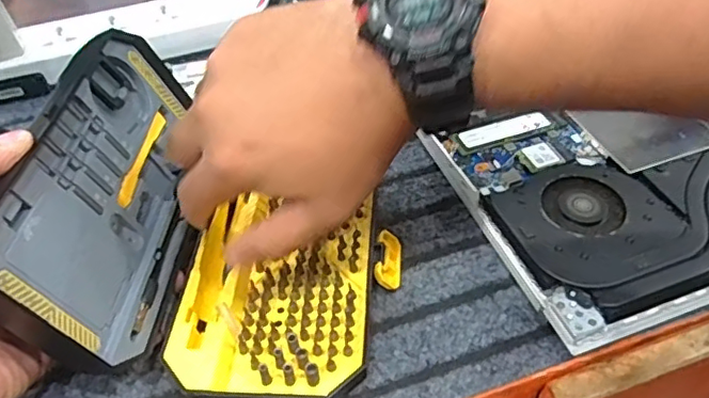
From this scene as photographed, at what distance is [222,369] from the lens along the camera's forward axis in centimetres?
30.8

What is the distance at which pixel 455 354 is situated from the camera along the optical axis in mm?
327

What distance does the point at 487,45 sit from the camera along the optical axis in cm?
22.3

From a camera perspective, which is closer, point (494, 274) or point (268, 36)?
point (268, 36)

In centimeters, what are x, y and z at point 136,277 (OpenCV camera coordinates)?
(-11.7, 4.2, 32.1)

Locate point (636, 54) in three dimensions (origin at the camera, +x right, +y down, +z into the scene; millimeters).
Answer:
(105, -54, 220)

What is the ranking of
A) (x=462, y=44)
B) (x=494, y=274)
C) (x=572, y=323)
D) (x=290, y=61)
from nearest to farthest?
(x=462, y=44), (x=290, y=61), (x=572, y=323), (x=494, y=274)

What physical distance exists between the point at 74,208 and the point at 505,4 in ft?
0.728

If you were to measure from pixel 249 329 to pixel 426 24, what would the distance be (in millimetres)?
191

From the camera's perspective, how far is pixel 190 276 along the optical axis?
34.4 centimetres

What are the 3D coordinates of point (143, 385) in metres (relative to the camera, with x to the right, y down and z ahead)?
(-0.113, 0.100, 0.324)

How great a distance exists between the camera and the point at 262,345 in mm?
317

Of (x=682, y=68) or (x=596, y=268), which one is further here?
(x=596, y=268)

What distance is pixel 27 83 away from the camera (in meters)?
0.496

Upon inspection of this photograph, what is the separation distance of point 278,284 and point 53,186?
0.419 ft

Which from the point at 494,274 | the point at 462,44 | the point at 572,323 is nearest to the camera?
the point at 462,44

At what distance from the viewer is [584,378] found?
0.319 metres

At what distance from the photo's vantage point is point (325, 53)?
239 millimetres

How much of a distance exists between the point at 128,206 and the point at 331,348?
135 mm

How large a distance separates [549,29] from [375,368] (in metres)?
0.196

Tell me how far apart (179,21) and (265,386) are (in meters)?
0.355

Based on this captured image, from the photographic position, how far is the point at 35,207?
0.275 metres

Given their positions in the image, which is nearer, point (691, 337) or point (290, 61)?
point (290, 61)
